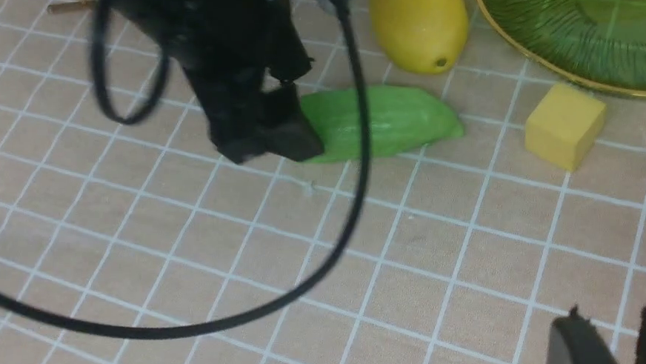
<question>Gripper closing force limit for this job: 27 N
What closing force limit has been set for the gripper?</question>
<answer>27 N</answer>
<question>Which is nearest the camera out of pixel (291, 176) and pixel (534, 255)?</question>
<answer>Pixel (534, 255).</answer>
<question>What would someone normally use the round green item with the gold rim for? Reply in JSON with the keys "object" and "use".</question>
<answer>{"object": "green dish with a gold rim", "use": "holding or serving food or small items"}</answer>
<question>Compute the norm of the vector from pixel (270, 353) to the lemon @ (418, 15). Report lengths in millimetres.</question>
<answer>About 242 mm.</answer>
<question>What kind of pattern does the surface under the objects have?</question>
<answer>It has a grid of pale lines that divides the beige surface into squares.</answer>
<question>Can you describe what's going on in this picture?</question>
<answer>A dark gripper with a black cable hovers over a beige, grid-lined surface holding a green vegetable-like object, a yellow lemon-like fruit, a yellow block and part of a green dish with a gold rim.</answer>
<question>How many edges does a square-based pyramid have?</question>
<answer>Eight edges</answer>
